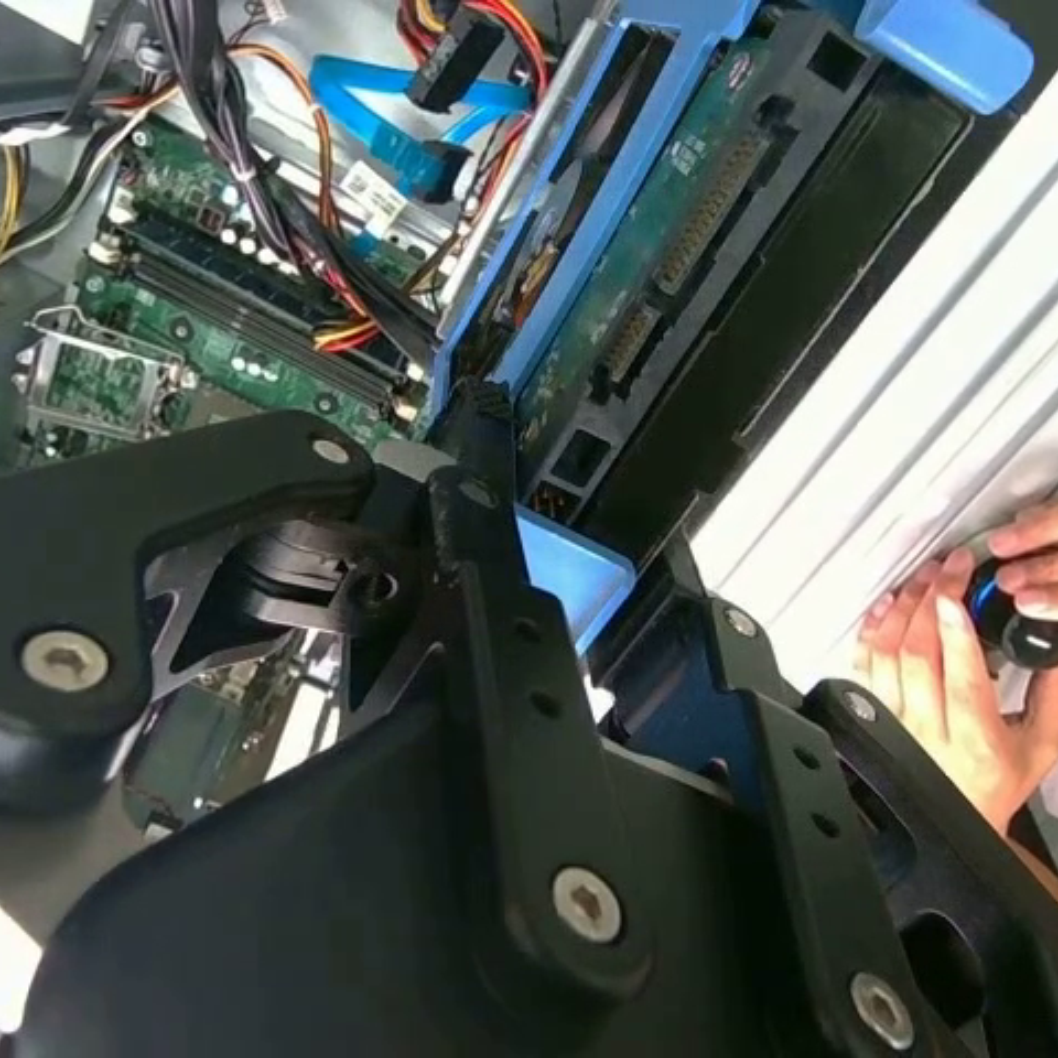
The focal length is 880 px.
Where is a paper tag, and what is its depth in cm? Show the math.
Position in the image: (384, 203)
Edge pixels: (344, 177), (394, 221)
Size in the image = √((394 − 344)² + (221 − 177)²) = 67 px
Physical size ≈ 2.5 cm
Distance from the camera = focal length × physical size / size in the image = 880 × 2.5 / 67 = 32.8 cm
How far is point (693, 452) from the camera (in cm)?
12.8
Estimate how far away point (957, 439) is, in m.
0.441
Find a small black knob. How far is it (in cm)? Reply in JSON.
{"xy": [1037, 644], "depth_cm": 43.8}
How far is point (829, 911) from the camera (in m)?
0.073
